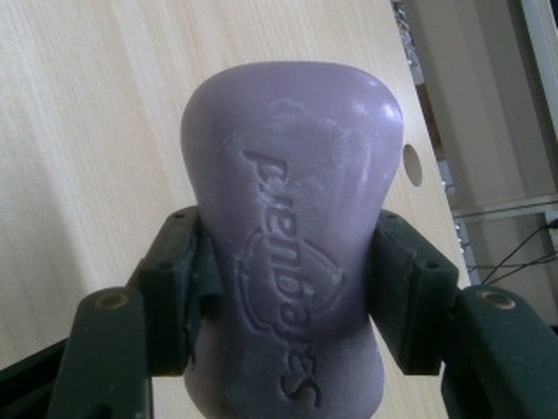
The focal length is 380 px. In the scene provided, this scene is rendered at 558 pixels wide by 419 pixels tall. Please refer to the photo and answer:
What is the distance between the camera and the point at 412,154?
459mm

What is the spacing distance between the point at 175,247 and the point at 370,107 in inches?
1.84

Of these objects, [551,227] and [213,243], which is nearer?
[213,243]

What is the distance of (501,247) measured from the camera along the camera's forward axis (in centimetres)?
85.8

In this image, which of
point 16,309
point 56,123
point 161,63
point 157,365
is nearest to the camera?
point 157,365

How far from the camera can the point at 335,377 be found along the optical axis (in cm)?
7.9

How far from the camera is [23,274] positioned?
13.6cm

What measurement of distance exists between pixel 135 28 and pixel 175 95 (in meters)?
0.039

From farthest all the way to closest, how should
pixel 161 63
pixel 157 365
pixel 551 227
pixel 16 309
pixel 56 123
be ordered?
1. pixel 551 227
2. pixel 161 63
3. pixel 56 123
4. pixel 16 309
5. pixel 157 365

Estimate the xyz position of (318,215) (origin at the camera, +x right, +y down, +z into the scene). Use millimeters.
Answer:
(7, 1, 75)

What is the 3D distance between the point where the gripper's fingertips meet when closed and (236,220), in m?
0.039

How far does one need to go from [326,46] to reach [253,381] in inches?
12.94

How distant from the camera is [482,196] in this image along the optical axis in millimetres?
871

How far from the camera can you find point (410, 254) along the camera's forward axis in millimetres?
75

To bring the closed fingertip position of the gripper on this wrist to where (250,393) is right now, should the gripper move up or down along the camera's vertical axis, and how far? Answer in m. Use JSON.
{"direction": "down", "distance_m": 0.032}

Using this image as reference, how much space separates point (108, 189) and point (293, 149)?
0.125m

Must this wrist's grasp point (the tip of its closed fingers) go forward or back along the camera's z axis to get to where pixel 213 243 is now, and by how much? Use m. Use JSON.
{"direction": "back", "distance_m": 0.033}

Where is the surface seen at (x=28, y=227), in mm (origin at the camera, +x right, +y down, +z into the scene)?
(-98, 7, 140)

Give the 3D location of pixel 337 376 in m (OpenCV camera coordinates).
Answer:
(0.012, 0.034, 0.079)

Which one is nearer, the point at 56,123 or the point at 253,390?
the point at 253,390

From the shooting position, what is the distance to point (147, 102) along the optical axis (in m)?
0.190

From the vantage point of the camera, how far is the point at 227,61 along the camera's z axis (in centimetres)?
24.2

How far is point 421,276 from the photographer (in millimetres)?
70

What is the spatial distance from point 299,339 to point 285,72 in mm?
54

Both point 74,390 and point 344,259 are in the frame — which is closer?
point 74,390

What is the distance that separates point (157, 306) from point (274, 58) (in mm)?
251

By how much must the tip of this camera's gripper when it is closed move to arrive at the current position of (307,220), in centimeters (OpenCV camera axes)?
(0.6, -0.4, -3.8)
